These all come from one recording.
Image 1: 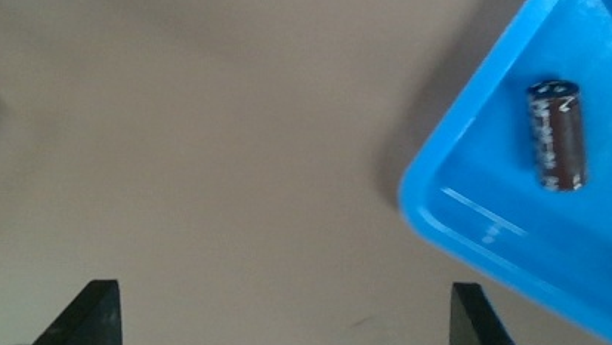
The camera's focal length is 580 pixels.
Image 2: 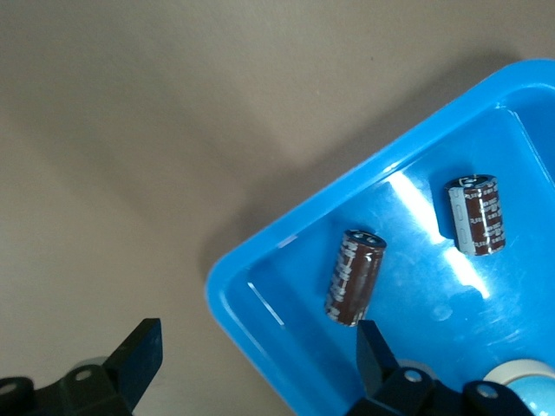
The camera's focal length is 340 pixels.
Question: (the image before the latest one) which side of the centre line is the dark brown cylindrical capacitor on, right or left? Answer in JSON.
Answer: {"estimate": "right"}

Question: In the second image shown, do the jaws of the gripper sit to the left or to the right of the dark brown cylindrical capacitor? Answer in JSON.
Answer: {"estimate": "left"}

